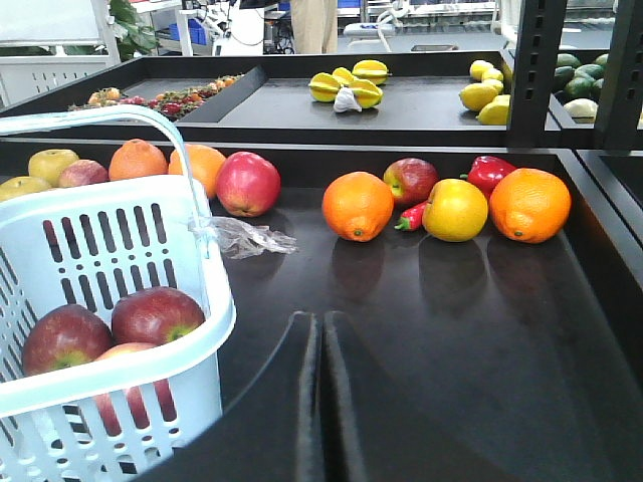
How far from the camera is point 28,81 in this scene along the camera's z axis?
1.68 meters

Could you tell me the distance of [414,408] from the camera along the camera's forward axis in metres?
0.08

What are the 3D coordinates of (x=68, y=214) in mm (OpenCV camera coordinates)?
(-241, -11, 480)

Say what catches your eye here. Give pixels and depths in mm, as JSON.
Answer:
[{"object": "basket", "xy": [112, 291], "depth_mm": 520}]

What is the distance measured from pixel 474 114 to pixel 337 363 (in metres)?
1.15

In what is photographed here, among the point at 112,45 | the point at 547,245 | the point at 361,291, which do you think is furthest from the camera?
the point at 112,45

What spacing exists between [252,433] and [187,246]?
1.530 feet

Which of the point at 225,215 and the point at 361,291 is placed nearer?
the point at 361,291

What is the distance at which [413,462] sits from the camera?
6.2 cm

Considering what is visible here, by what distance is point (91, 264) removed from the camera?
1.654 ft

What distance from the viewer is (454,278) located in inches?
23.28

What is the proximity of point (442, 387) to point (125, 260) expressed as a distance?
33.4cm

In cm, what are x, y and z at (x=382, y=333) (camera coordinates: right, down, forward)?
(6.3, 11.1, 51.2)

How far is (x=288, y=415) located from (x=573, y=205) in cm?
66.2

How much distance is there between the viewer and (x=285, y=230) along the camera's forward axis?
2.354 feet

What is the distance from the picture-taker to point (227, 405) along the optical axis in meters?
0.44

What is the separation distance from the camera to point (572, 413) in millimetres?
414

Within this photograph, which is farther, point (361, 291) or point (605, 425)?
point (361, 291)
